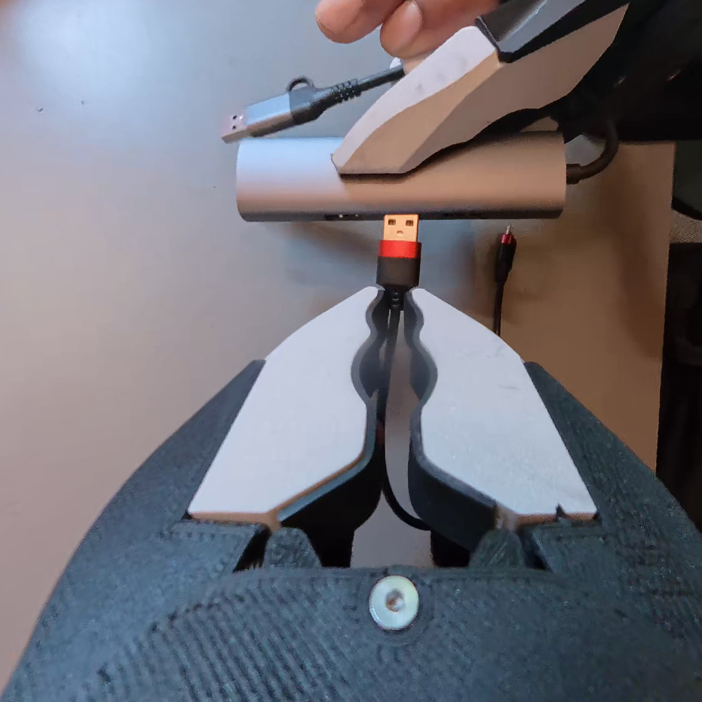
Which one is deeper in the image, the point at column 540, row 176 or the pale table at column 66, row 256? the pale table at column 66, row 256
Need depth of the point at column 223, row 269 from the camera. 18.3 cm
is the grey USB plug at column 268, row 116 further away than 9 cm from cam yes
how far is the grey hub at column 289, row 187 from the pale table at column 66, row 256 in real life 9.5 cm
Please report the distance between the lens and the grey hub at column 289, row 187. 13.7 cm
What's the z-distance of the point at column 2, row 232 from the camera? 16.5 cm
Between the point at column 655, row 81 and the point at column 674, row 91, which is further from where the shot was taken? the point at column 674, row 91
